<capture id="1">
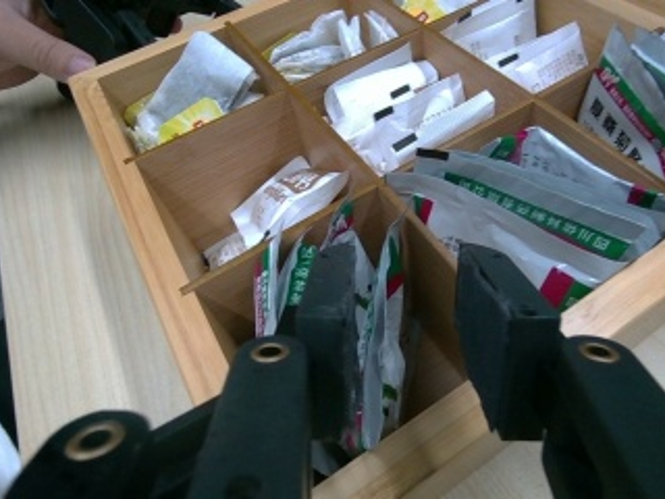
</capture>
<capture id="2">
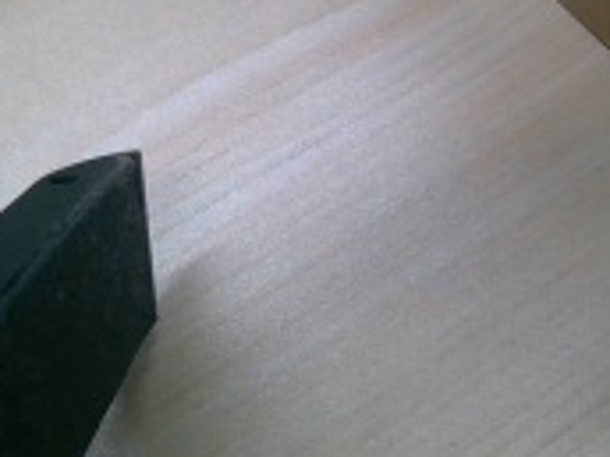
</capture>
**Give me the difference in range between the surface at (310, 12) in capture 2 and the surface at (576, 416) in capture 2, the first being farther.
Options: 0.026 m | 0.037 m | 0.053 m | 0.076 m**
0.037 m

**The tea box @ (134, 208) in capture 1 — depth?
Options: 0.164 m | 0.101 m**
0.164 m

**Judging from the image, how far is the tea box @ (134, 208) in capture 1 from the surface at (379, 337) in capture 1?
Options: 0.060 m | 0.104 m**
0.104 m

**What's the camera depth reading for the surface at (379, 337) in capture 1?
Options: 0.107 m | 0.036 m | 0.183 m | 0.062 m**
0.107 m

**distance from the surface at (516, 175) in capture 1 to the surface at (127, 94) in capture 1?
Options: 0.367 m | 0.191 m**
0.191 m

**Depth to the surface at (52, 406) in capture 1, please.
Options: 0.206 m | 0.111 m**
0.206 m

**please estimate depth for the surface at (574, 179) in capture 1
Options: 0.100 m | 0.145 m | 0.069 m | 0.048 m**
0.145 m

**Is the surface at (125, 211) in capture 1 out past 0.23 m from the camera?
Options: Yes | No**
No

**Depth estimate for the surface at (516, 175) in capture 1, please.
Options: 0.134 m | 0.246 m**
0.134 m

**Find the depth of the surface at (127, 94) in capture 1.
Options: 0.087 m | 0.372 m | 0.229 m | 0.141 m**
0.229 m

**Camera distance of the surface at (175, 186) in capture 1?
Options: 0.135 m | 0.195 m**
0.195 m

